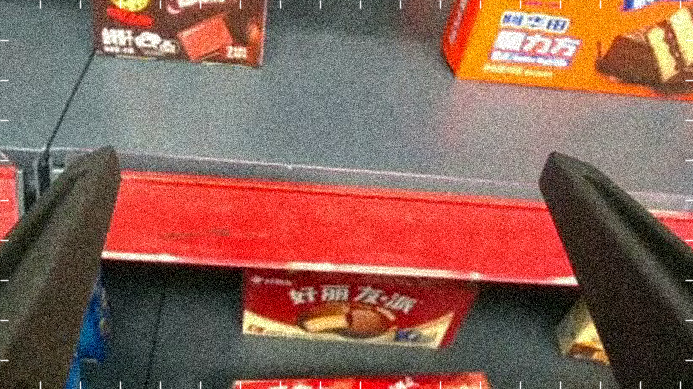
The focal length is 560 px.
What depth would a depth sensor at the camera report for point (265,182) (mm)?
250 mm
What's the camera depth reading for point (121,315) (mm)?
640 mm
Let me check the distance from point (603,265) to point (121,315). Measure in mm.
633 mm
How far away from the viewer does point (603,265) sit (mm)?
105 mm
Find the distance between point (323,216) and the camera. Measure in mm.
257 mm
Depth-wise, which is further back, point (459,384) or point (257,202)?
point (459,384)
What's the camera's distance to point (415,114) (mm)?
300 mm
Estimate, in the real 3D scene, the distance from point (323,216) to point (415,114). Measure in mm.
82 mm
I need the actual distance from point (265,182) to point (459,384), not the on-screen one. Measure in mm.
370 mm
